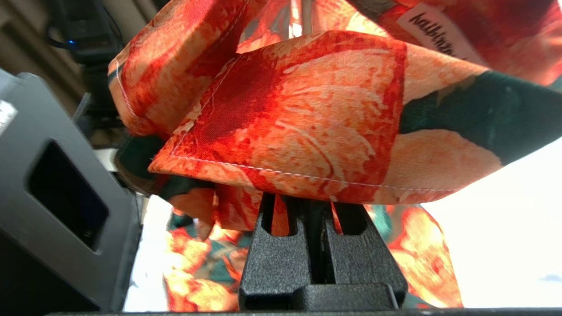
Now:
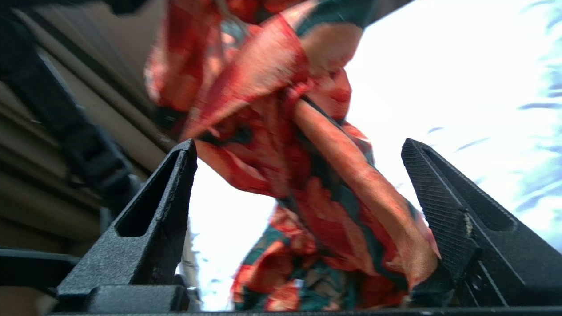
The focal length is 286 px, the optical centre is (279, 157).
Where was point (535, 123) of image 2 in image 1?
out of view
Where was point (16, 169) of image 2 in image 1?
[33, 51]
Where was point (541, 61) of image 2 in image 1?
out of view
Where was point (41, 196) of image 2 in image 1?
[52, 88]
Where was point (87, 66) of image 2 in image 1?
out of view
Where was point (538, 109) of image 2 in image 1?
out of view
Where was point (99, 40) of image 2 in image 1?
out of view
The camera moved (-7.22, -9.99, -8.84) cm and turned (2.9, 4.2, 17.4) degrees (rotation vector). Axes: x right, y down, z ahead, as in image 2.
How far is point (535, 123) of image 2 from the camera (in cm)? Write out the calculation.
Match in image 1: out of view, so can't triangulate
Depth by eye ~ 44.5 cm
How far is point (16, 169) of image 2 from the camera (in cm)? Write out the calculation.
Match in image 1: (33, 51)
Lens distortion: small
With the camera's turn undone = (33, 51) rotated by (-2.9, -4.2, -17.4) degrees = (-23, 146)
Shift in x = -23 - 16 = -39 px
Pixels from centre = -23 - 279 = -302 px
Depth = (focal length * move right - pixels from centre * move ahead) / shift = (286 * (-7.22) - (-302) * (-8.84)) / (-39) = (-2064.92 - 2669.68) / (-39) = -4734.6 / (-39) = 121.4 cm
